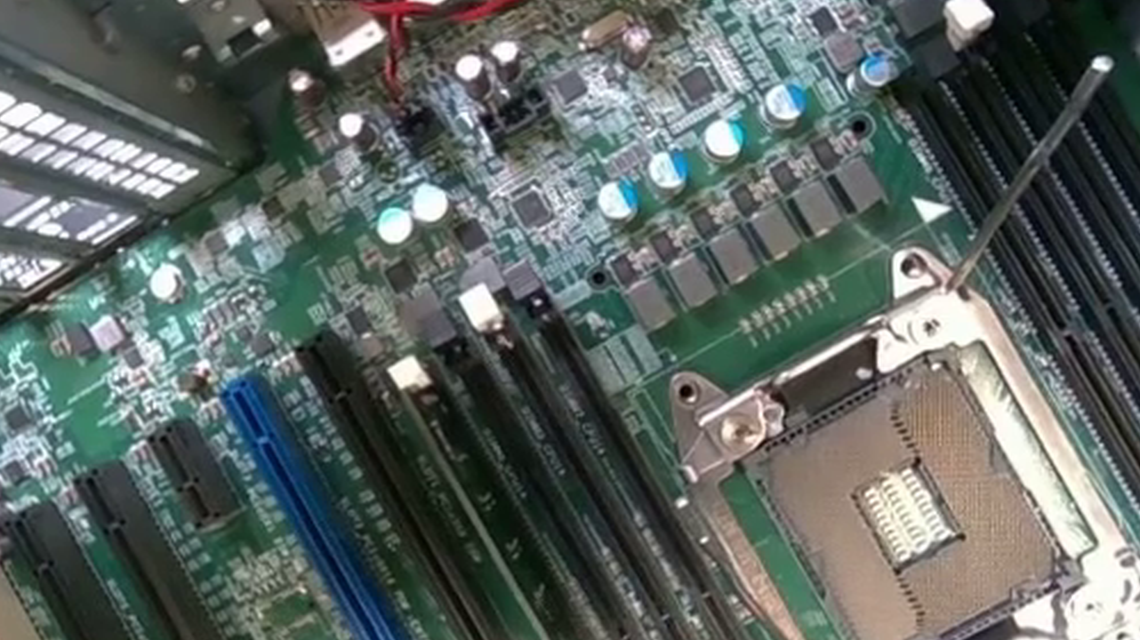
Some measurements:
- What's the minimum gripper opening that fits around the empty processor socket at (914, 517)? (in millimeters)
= 48
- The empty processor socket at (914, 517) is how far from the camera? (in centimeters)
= 20.1
